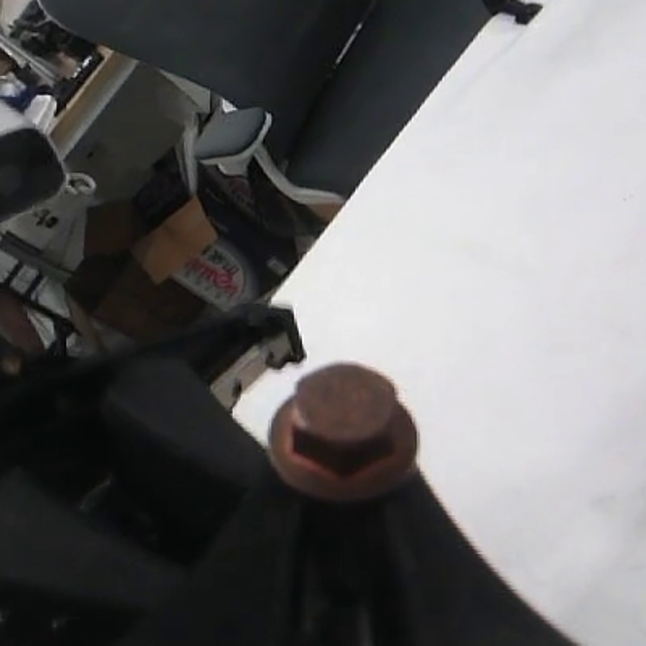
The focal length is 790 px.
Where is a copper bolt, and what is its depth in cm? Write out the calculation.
Location: (344, 435)
Endpoints: (276, 469), (403, 405)
Apparent size = √((403 − 276)² + (469 − 405)²) = 142 px
Physical size ≈ 1.9 cm
Distance = focal length × physical size ÷ apparent size = 790 × 1.9 ÷ 142 = 10.6 cm
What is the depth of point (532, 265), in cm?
53.8
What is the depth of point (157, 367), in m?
0.18
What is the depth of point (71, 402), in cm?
18.5
